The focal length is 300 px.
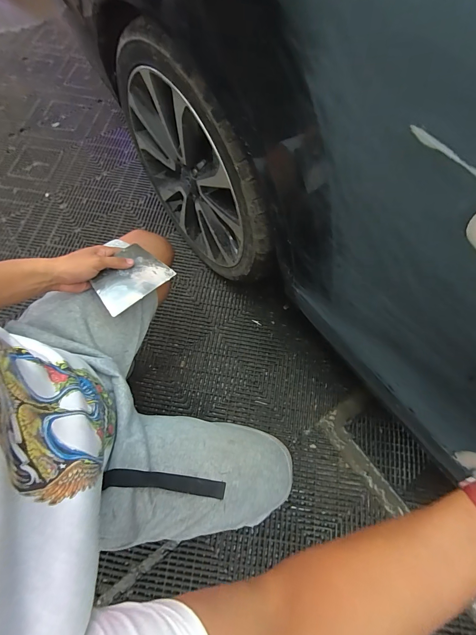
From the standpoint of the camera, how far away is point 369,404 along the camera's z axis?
91.7cm

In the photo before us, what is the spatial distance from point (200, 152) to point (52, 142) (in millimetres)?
973

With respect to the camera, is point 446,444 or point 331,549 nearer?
point 331,549

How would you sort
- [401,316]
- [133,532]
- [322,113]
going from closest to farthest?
[322,113]
[401,316]
[133,532]

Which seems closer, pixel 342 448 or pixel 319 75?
pixel 319 75

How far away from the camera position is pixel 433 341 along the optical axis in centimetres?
39.9

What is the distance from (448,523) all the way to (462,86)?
35.0 cm

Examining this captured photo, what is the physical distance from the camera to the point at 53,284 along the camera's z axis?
0.52 meters

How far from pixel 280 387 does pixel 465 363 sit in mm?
581

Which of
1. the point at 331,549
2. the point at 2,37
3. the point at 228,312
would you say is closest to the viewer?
the point at 331,549

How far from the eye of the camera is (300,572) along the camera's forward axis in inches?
10.27

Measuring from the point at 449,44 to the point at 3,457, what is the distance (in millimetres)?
448

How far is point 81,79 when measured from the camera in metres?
1.48

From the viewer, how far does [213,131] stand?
552mm

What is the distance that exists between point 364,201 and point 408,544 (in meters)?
0.33

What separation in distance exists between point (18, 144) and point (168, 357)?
44.69 inches

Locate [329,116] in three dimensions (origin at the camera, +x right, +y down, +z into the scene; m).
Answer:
(0.093, -0.204, 0.309)

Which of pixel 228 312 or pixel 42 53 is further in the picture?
pixel 42 53

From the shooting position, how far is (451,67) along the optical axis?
225 mm

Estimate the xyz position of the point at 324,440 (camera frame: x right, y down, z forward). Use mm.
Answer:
(247, 350, 867)

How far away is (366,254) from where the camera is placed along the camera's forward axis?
389 millimetres

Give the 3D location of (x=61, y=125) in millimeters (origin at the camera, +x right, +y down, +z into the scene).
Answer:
(-756, -823, 1304)

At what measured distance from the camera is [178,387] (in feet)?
2.99
